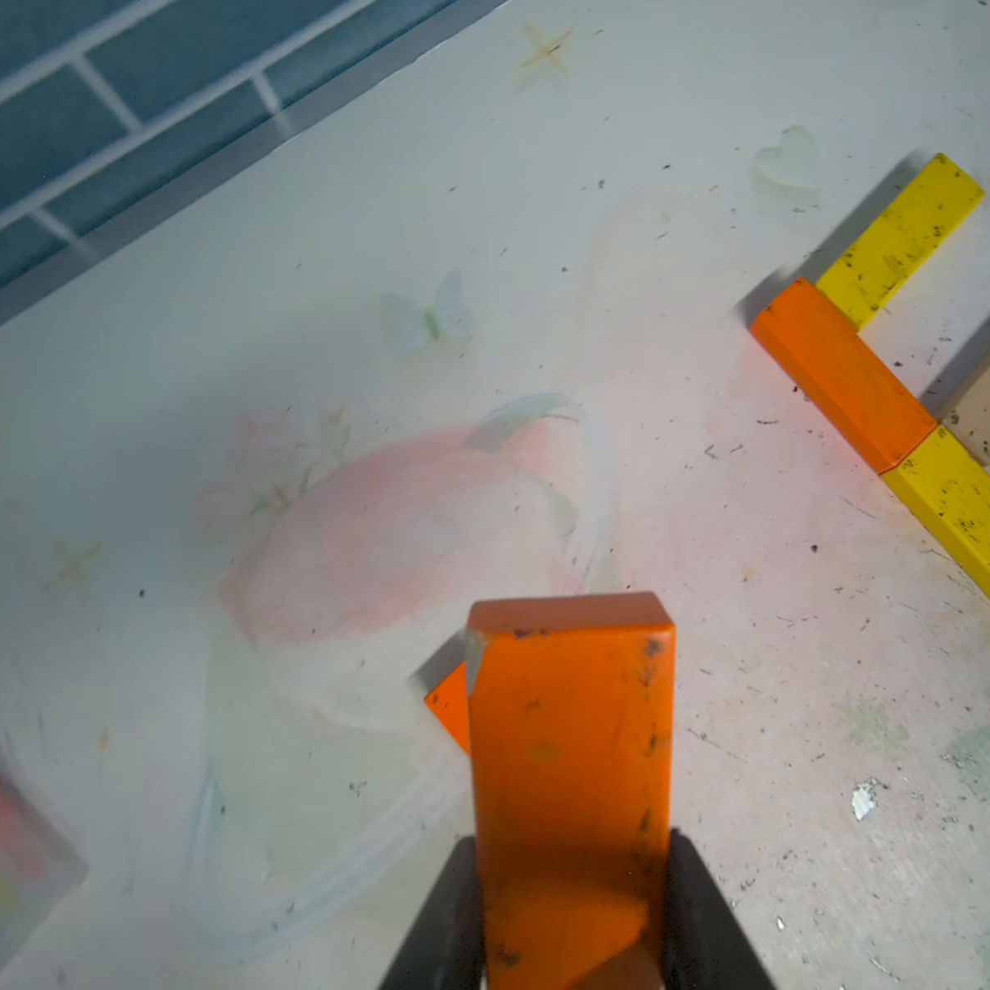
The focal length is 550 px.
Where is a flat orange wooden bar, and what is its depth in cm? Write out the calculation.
Position in the image: (572, 728)
Edge pixels: (473, 791), (671, 791)
Span in pixels = 671 − 473 = 198 px
Physical span ≈ 2.8 cm
Distance = focal length × physical span ÷ span in pixels = 550 × 2.8 ÷ 198 = 7.8 cm
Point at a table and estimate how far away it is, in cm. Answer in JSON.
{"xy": [786, 815], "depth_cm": 24.0}
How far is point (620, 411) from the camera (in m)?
0.26
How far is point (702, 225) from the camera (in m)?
0.27
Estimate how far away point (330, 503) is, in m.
0.25
